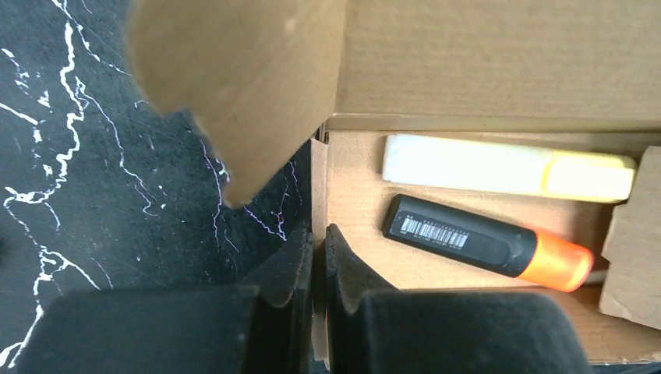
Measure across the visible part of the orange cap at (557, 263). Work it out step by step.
Physical span: about 2.5 cm
Endpoints: (549, 286), (566, 240)
Span in the image = sqrt((566 - 549)^2 + (286 - 240)^2) = 49 px
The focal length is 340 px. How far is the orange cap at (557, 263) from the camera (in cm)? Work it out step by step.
Distance = focal length * physical span / span in the image = 340 * 2.5 / 49 = 17.3 cm
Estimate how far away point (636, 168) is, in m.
0.16
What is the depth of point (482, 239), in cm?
15.9
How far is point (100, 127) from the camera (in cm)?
14.4
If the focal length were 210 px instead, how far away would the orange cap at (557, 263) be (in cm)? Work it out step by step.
Distance = focal length * physical span / span in the image = 210 * 2.5 / 49 = 10.7 cm
